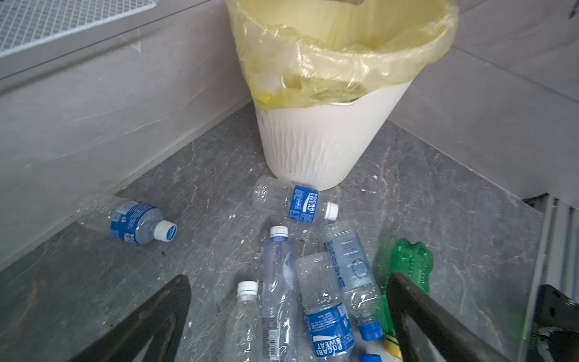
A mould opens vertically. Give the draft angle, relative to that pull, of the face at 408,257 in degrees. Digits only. 55
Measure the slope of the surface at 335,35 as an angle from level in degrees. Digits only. 83
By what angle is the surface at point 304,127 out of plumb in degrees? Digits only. 7
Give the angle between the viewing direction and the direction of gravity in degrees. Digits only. 29
